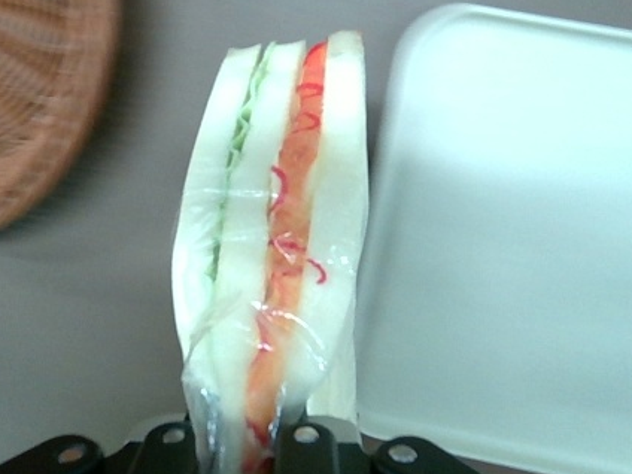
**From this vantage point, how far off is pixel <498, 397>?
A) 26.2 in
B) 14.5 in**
B

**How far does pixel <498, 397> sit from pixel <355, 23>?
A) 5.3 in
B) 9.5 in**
B

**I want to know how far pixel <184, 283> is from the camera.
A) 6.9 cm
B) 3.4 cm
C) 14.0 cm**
C

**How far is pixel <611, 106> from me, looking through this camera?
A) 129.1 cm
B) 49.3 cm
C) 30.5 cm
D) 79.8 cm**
C

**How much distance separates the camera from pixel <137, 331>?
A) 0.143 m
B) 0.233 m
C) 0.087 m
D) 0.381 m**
D

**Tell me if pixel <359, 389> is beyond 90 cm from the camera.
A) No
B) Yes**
A

